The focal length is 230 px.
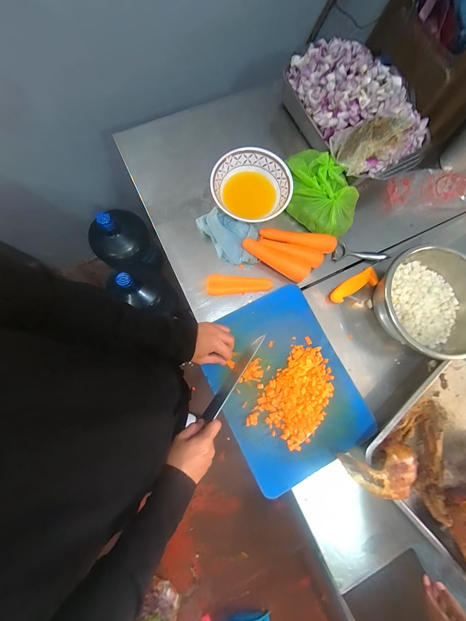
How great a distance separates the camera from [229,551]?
3.896 ft

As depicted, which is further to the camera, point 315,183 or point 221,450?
point 221,450

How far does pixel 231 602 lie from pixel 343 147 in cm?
198.0

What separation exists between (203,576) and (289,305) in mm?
1526

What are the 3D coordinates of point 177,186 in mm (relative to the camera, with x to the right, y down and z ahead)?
(-156, -349, 641)

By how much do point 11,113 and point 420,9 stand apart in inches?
43.33

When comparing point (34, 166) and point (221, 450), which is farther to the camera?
point (221, 450)

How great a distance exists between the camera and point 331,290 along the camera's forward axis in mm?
591

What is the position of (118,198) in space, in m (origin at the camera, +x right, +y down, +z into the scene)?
(-0.564, -0.554, 1.122)

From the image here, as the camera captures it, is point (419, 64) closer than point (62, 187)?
Yes

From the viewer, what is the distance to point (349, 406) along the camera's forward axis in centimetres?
52.3

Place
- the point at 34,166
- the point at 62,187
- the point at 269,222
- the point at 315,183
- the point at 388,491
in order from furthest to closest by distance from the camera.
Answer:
the point at 62,187, the point at 34,166, the point at 269,222, the point at 315,183, the point at 388,491

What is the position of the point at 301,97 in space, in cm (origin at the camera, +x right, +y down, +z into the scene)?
(17.7, -54.8, 58.7)

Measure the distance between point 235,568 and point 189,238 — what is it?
5.362 feet

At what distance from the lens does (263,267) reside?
59.2 centimetres

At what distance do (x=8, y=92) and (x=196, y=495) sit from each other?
5.683 ft

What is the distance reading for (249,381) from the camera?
0.521 m

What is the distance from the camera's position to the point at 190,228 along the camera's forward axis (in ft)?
2.029

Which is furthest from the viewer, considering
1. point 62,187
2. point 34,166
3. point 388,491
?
point 62,187

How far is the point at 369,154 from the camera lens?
1.745ft

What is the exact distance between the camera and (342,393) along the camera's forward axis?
1.733ft

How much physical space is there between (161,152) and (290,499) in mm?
1607

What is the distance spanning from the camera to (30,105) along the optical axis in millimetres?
655
